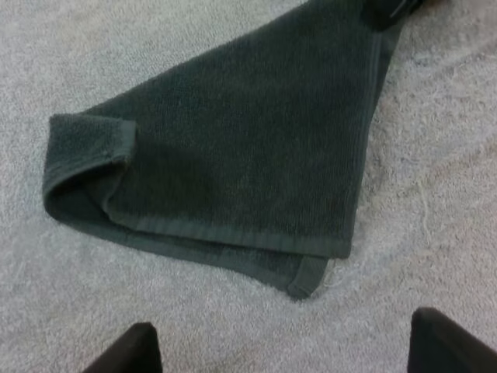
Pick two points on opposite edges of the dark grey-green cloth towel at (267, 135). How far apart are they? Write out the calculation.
Actual size ≈ 19.6 cm
Edges: (109, 99), (364, 157)
Apparent size = √((364 - 109)² + (157 - 99)²) = 262 px
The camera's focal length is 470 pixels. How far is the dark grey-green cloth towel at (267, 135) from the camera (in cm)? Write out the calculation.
Depth = focal length · actual size / apparent size = 470 · 19.6 / 262 = 35.2 cm
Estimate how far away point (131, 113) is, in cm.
35.5
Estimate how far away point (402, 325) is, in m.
0.320
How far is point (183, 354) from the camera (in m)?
0.308
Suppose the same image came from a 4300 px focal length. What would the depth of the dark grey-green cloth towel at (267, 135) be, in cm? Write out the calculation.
Depth = focal length · actual size / apparent size = 4300 · 19.6 / 262 = 321.7 cm
